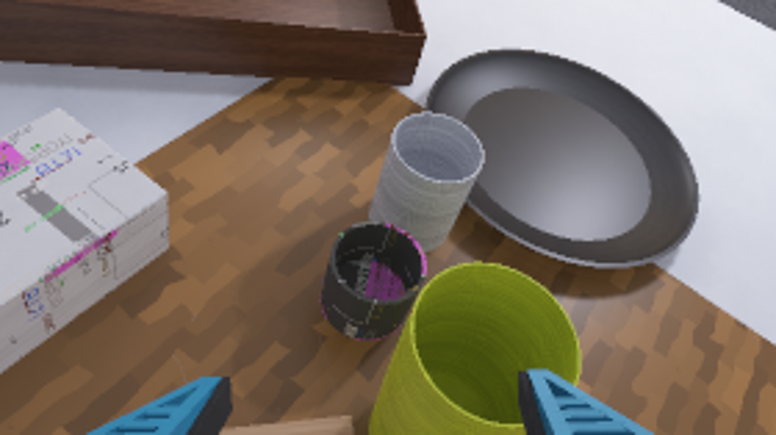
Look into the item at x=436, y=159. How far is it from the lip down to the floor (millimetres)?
70 millimetres
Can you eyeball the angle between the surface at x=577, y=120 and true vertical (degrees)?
90°
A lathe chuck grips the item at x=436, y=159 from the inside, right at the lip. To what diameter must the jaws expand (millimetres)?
55 millimetres
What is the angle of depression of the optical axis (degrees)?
51°
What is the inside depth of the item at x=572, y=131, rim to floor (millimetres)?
15 millimetres
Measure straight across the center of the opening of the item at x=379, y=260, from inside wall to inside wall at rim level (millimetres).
51 millimetres
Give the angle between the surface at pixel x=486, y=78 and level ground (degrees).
23°
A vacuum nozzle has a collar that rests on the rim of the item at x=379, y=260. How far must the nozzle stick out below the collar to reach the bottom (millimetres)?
36 millimetres
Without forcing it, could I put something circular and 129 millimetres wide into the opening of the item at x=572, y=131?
yes
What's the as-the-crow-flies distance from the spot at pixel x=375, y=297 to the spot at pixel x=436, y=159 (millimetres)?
103 millimetres
